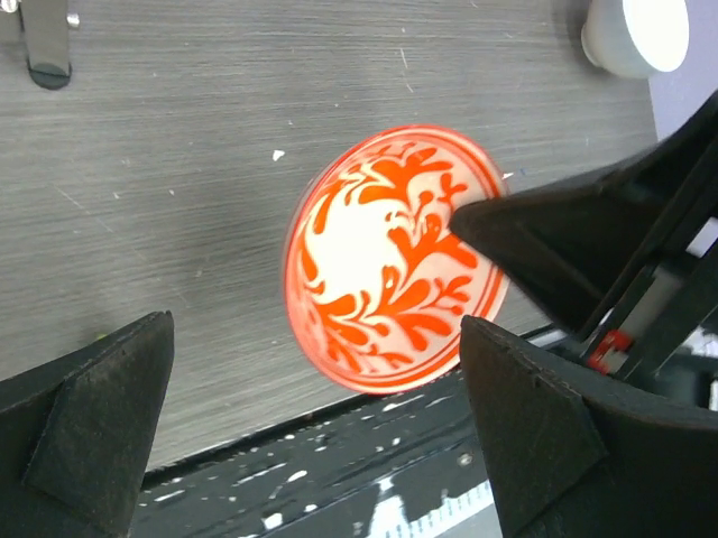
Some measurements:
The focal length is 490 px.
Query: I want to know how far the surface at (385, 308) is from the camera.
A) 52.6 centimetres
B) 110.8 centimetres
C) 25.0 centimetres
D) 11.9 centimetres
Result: C
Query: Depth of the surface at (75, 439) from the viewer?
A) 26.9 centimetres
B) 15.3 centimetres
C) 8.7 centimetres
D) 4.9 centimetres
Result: C
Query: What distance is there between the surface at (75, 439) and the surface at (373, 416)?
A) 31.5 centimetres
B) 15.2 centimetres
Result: A
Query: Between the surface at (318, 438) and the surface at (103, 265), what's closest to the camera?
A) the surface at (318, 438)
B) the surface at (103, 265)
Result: B
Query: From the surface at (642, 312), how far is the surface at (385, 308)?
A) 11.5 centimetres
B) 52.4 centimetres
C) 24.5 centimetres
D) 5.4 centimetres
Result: A
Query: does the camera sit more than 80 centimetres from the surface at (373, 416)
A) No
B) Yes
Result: A
